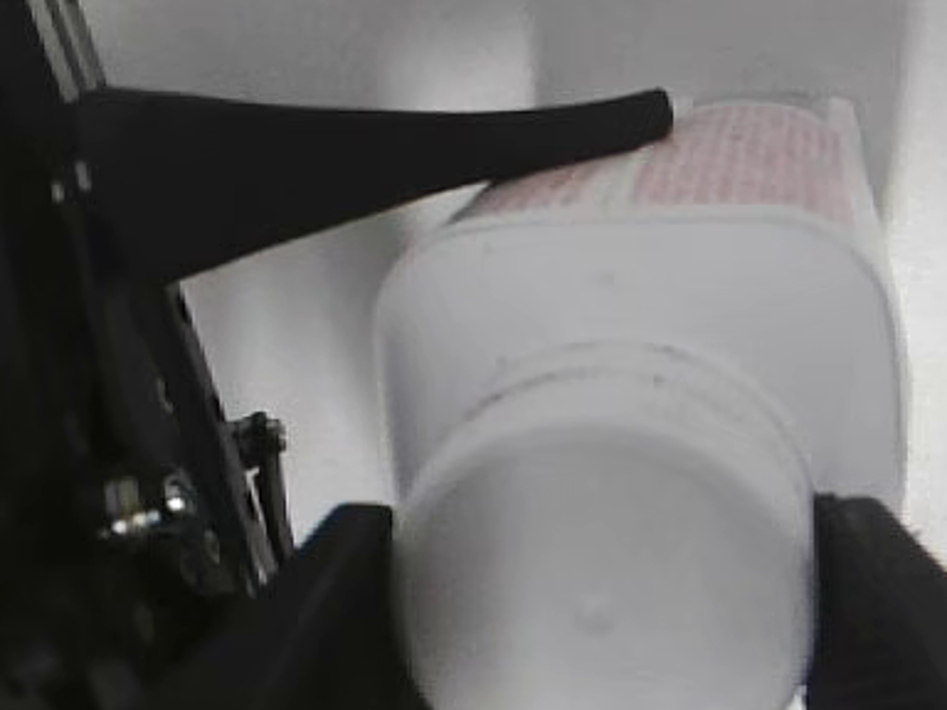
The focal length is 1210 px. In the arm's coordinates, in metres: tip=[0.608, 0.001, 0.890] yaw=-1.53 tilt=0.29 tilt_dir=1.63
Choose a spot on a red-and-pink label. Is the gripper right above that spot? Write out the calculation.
Red-and-pink label: pixel (736, 166)
Where the gripper would land: (608, 590)
Error right in the image ≈ 0.005 m
Error up in the image ≈ 0.033 m
Image right, in the arm's axes = (cos(yaw), sin(yaw)) = (cos(-1.53), sin(-1.53)) = (0.041, -0.999)
Image up, in the arm's axes = (-sin(yaw), cos(yaw)) = (0.999, 0.041)
Move = error right × image right + error up × image up = 0.005 × (0.041, -0.999) + 0.033 × (0.999, 0.041) = (0.033, -0.004) m
Target = tip + move = (0.608, 0.001) + (0.033, -0.004) = (0.641, -0.003) m
Distance to move = √(0.033² + (-0.004)²) = 0.033 m
Lined up (within 0.02 m)? 0.033 ≥ 0.02, so no
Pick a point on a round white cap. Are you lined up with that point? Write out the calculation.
Round white cap: pixel (602, 617)
Where the gripper would land: (608, 590)
Error right in the image ≈ 0.003 m
Error up in the image ≈ 0.007 m (measured parallel to the ground, though from here the point appears below the landing spot)
Image right, in the arm's axes = (cos(yaw), sin(yaw)) = (cos(-1.53), sin(-1.53)) = (0.041, -0.999)
Image up, in the arm's axes = (-sin(yaw), cos(yaw)) = (0.999, 0.041)
Move = error right × image right + error up × image up = 0.003 × (0.041, -0.999) + 0.007 × (0.999, 0.041) = (0.007, -0.003) m
Target = tip + move = (0.608, 0.001) + (0.007, -0.003) = (0.615, -0.002) m
Distance to move = √(0.007² + (-0.003)²) = 0.008 m
Lined up (within 0.02 m)? 0.008 < 0.02, so yes
